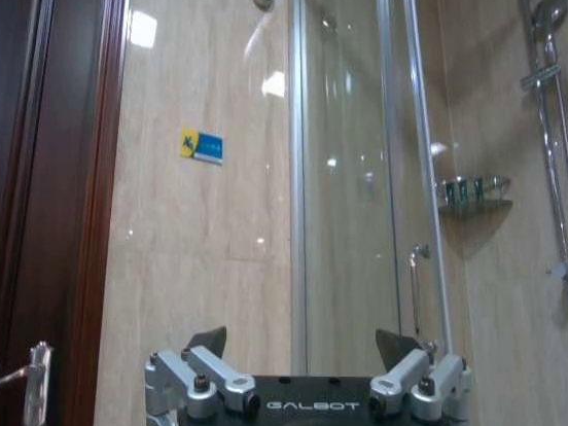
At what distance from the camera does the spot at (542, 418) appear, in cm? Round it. 111cm.
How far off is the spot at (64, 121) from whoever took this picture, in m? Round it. 0.90m.
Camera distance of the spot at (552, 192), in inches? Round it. 46in.
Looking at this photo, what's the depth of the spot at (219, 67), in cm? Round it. 105cm.
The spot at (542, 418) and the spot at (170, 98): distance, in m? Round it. 1.44m.
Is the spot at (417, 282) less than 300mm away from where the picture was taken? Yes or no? No.
